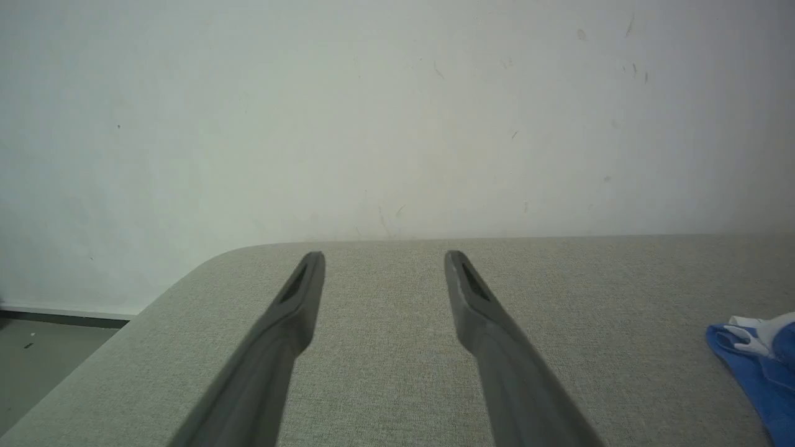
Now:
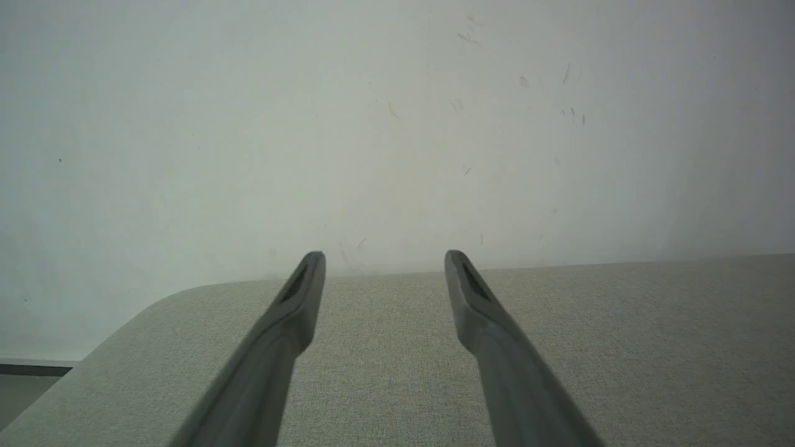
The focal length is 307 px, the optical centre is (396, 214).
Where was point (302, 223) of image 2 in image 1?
[342, 188]
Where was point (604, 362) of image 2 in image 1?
[660, 328]
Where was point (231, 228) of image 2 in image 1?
[276, 191]
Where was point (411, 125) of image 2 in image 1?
[456, 85]
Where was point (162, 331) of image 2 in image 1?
[216, 283]
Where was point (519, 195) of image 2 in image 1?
[569, 161]
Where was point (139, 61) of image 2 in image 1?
[186, 25]
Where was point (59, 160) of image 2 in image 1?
[116, 125]
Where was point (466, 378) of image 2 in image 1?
hidden
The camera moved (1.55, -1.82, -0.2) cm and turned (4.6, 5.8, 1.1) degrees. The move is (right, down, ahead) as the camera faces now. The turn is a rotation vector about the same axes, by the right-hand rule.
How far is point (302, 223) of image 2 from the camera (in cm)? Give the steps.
Same point in image 1: (342, 188)
Lens distortion: small
Corrected for the turn = (342, 188) rotated by (-4.6, -5.8, -1.1) degrees = (309, 214)
Shift in y = 214 - 223 = -9 px, too small to triangulate
Estimated depth ≈ 55.2 cm
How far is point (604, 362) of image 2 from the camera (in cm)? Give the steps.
Same point in image 1: (660, 328)
Lens distortion: too large to triangulate
Estimated depth ≈ 25.7 cm
